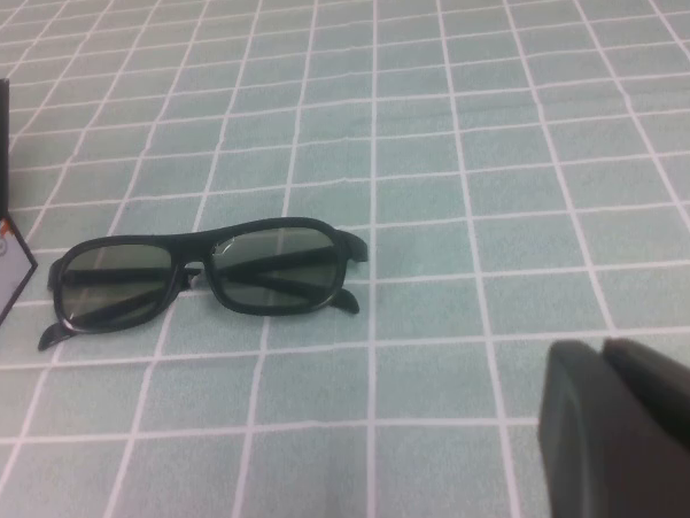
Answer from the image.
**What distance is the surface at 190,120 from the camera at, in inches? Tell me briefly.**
From the lens, the surface at 190,120 is about 18.8 in away.

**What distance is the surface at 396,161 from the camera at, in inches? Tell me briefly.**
From the lens, the surface at 396,161 is about 16.1 in away.

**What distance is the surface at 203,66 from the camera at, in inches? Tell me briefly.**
From the lens, the surface at 203,66 is about 21.1 in away.

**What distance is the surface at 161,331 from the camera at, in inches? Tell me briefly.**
From the lens, the surface at 161,331 is about 13.0 in away.

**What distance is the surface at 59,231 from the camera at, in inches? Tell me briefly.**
From the lens, the surface at 59,231 is about 15.8 in away.

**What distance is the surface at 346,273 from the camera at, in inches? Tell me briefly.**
From the lens, the surface at 346,273 is about 13.5 in away.

